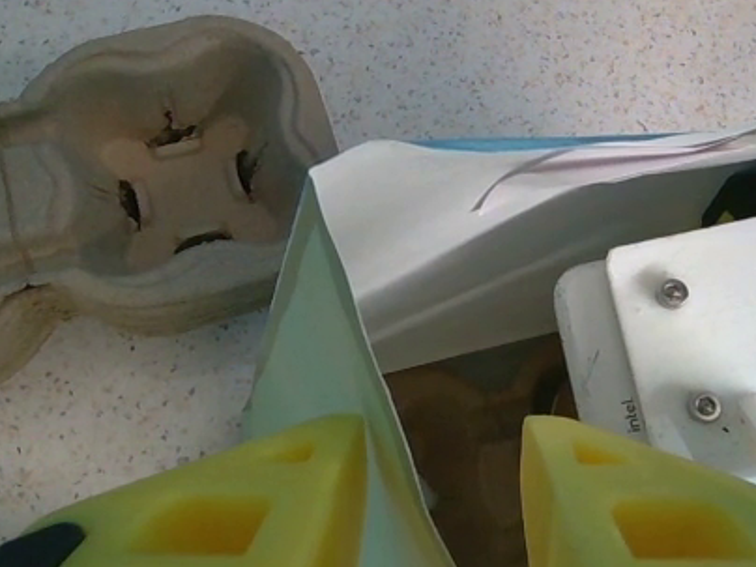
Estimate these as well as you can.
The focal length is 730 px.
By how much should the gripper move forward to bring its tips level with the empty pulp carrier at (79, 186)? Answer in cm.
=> ~15.2 cm
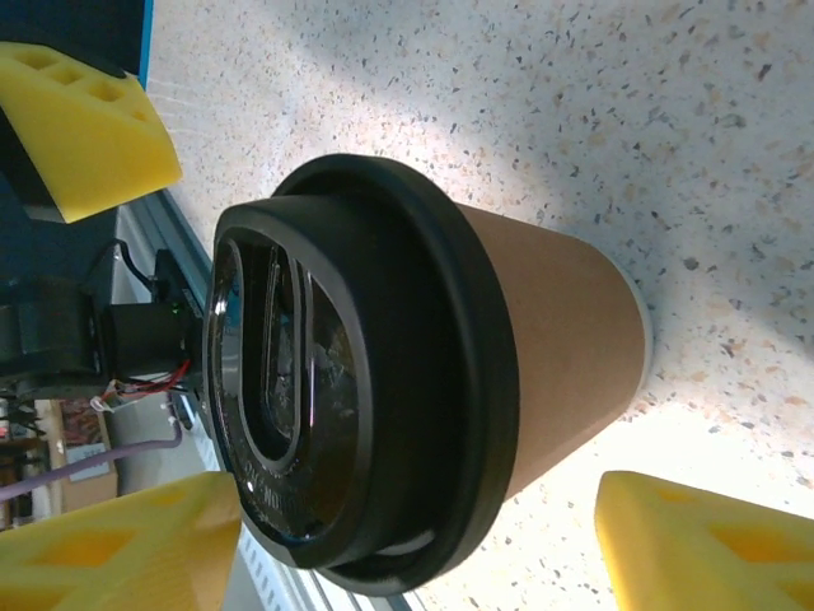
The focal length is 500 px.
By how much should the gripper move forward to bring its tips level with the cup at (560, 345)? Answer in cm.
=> ~1.8 cm
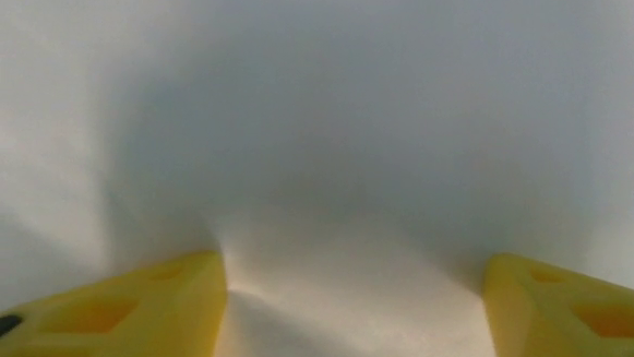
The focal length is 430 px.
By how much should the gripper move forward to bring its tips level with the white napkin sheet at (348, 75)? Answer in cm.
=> ~1.0 cm
